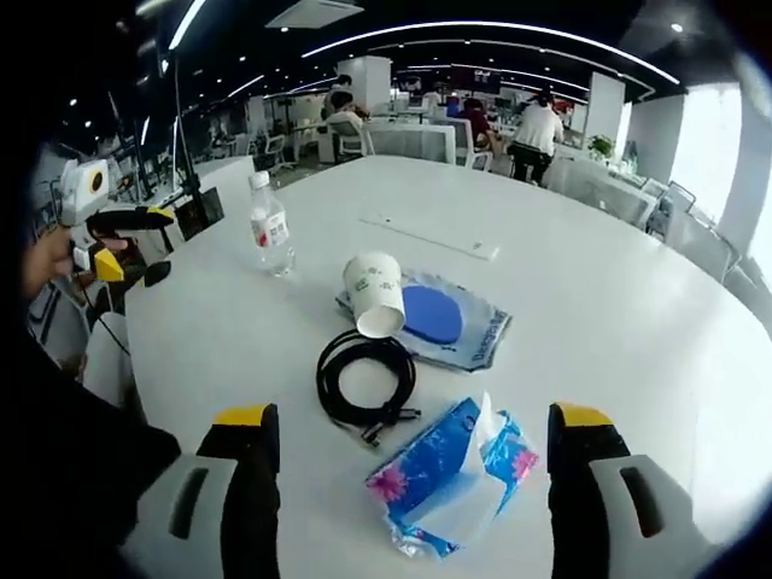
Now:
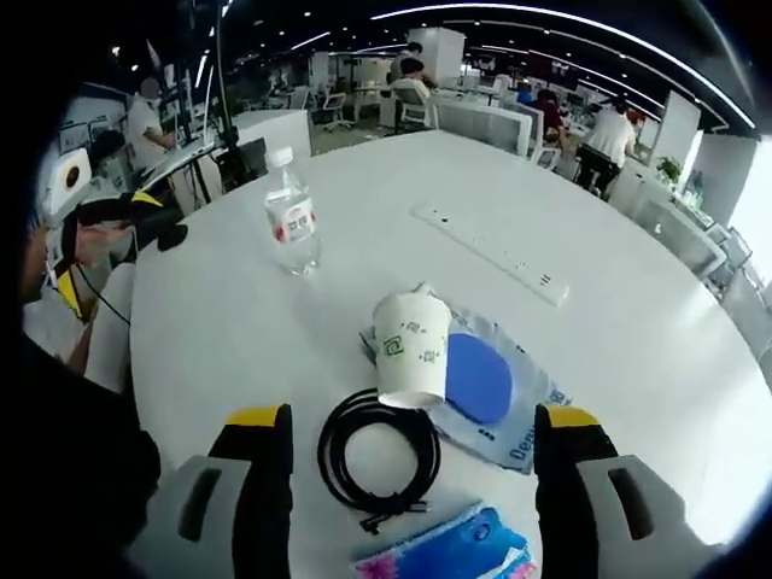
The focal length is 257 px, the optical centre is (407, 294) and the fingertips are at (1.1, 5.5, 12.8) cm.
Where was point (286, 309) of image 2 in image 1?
[271, 299]
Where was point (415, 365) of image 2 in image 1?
[378, 292]
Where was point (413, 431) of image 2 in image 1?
[390, 359]
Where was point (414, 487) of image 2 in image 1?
[399, 395]
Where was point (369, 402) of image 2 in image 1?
[351, 340]
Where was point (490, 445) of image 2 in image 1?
[453, 355]
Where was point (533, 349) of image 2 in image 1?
[473, 287]
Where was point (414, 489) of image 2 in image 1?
[399, 396]
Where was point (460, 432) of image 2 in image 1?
[426, 350]
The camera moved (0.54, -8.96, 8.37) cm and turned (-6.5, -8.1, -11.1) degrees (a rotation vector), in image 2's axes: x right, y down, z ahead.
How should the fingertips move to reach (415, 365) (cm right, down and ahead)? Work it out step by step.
Match in image 1: (378, 292)
Lens distortion: small
Corrected for the turn = (378, 292) rotated by (6.5, 8.1, 11.1) degrees = (418, 261)
Shift in y = 261 - 365 = -104 px
Pixels from centre = 261 - 294 = -33 px
Depth = (focal length × move down - pixels from centre × move ahead) / shift = (257 × (-8.96) - (-33) × 8.37) / (-104) = (-2302.72 - (-276.21)) / (-104) = -2026.51 / (-104) = 19.5 cm
Right of the camera ≈ 0.7 cm
Down from the camera ≈ 5.6 cm
From the fingertips = (right, down, depth) - fingertips = (0.7, 5.6, 19.5) - (1.1, 5.5, 12.8) = (-0.4, 0.1, 6.7) cm
Is that point where the fingertips would close? no
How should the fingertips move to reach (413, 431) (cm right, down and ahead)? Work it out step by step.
Match in image 1: (390, 359)
Lens distortion: too large to triangulate
Depth by eye ≈ 21.2 cm
Right of the camera ≈ 0.5 cm
Down from the camera ≈ 12.6 cm
From the fingertips = (right, down, depth) - fingertips = (0.5, 12.6, 21.2) - (1.1, 5.5, 12.8) = (-0.6, 7.1, 8.4) cm
Is that point where the fingertips would close? no
